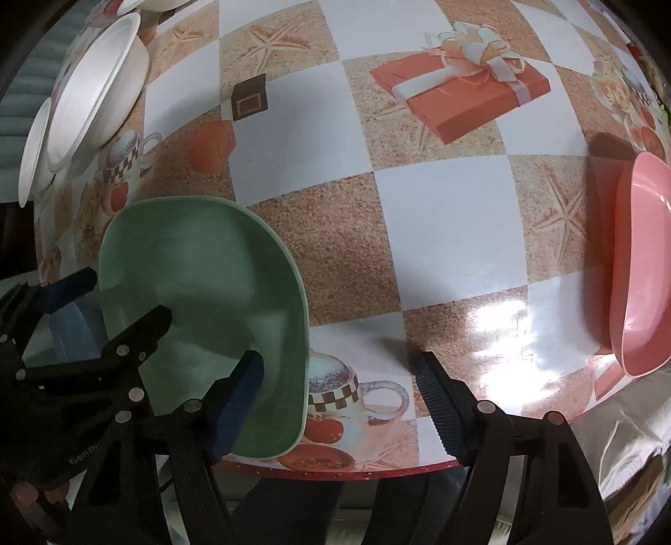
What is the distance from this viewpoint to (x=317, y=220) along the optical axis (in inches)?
4.91

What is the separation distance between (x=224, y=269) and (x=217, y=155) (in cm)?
6.7

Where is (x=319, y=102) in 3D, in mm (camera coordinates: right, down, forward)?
(-8, -97, 113)

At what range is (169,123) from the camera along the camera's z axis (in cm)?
12.4

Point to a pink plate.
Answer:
(642, 260)

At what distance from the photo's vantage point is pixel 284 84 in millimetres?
113

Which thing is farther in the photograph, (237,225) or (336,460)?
(336,460)

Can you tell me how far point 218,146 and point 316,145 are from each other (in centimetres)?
5.9

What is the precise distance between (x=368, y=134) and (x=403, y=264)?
6.9 centimetres

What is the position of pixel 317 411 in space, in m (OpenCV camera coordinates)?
(-0.011, 0.079, 0.145)

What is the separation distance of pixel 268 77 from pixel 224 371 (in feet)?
0.597

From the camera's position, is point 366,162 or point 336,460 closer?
point 366,162

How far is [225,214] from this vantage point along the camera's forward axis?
11.9 centimetres

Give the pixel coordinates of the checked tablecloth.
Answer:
(453, 210)

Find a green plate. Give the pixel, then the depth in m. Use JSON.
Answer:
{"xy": [201, 294], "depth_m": 0.138}

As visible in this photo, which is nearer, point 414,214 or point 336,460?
point 414,214

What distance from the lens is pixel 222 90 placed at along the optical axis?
117 millimetres

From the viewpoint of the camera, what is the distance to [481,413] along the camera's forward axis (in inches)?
2.54

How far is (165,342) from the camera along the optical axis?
5.58 inches

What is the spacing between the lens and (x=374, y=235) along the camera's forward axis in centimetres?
12.3
